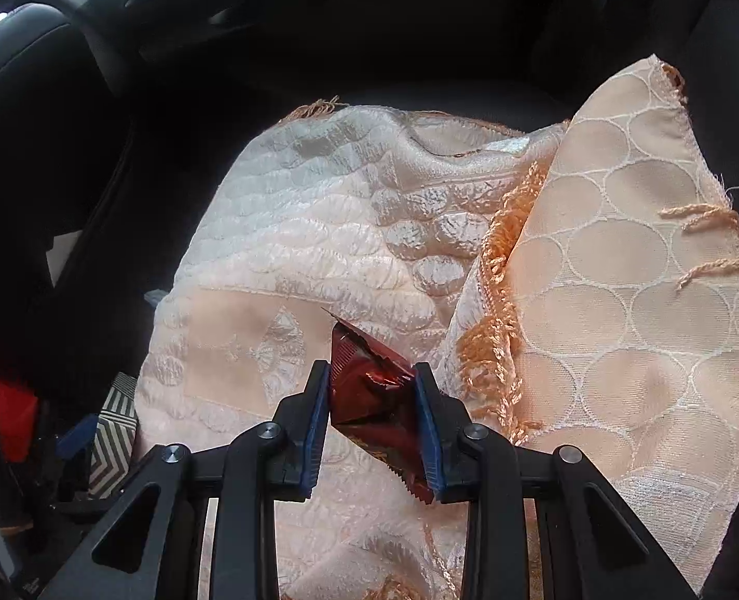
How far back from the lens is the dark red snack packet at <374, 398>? ~10.6 centimetres.
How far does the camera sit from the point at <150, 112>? ~40.2 centimetres.
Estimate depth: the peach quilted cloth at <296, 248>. ~25.4 centimetres.
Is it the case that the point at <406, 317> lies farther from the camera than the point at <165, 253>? No.
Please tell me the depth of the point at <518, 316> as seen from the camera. ~11.6 centimetres.
